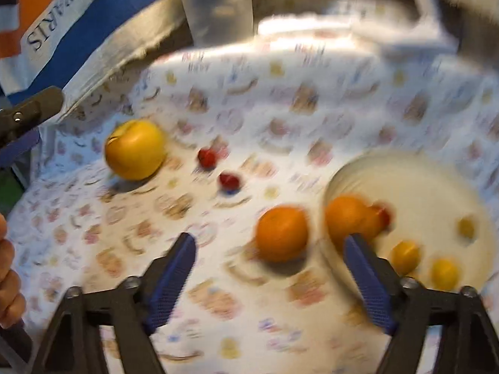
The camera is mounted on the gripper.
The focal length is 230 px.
Width across the orange at (x=282, y=229), please. In meters, please. 0.043 m.
From this vantage point, how far off is the orange at (x=282, y=229) (meters)? 0.177 m.
For the log: distance between the orange at (x=282, y=229) and the striped towel at (x=119, y=9) (meters)? 0.292 m.
What depth would a depth sensor at the camera report for the striped towel at (x=119, y=9) (meters)? 0.168 m.
